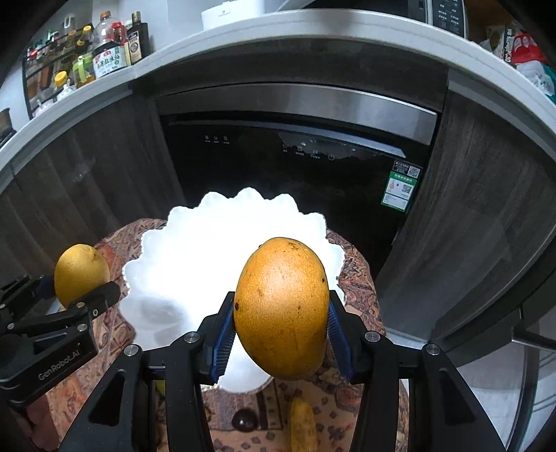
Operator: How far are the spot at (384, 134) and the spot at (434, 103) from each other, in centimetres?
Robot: Just about 9.2 centimetres.
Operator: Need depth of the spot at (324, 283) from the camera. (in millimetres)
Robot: It's about 100 millimetres away.
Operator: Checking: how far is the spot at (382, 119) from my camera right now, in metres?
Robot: 0.237 metres.
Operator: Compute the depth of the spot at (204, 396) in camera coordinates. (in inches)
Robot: Depth: 7.5 inches.
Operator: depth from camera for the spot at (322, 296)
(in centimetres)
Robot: 9.6 centimetres from the camera.
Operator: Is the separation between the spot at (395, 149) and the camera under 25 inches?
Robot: Yes.
